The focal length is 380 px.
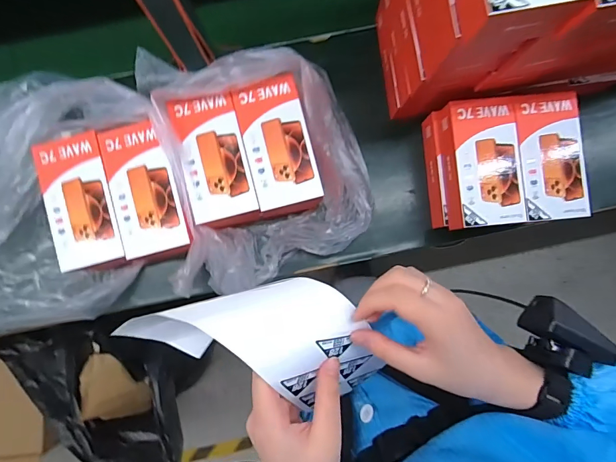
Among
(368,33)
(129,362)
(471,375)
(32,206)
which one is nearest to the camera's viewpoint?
(471,375)

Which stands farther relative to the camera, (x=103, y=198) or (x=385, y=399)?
(x=103, y=198)

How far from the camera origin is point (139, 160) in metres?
0.539

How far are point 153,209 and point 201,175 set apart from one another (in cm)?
8.2

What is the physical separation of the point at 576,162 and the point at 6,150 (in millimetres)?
791

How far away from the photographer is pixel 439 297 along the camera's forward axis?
0.900 ft

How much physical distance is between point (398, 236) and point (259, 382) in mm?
454

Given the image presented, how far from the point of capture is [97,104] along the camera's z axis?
53.2cm

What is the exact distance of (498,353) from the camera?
0.295 meters

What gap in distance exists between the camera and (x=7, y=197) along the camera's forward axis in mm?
572

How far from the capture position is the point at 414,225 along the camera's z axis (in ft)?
2.187

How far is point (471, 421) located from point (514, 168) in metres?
0.376

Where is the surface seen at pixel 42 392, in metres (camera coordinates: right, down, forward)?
(-0.647, 0.395, 0.941)

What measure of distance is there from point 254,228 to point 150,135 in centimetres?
20.8

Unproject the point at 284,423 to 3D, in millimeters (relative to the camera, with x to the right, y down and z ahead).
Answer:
(-16, 134, 266)

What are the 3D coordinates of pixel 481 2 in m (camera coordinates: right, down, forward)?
(0.148, -0.195, 0.328)

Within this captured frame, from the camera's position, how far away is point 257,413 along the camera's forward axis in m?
0.266

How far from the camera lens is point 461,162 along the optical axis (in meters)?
0.545

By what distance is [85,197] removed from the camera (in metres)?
0.535

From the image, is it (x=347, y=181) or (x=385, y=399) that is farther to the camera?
(x=347, y=181)

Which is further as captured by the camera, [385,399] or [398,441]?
[385,399]

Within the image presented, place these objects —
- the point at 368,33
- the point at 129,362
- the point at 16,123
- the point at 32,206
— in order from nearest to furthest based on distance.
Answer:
the point at 16,123 < the point at 32,206 < the point at 368,33 < the point at 129,362

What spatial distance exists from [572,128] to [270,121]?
0.432 metres
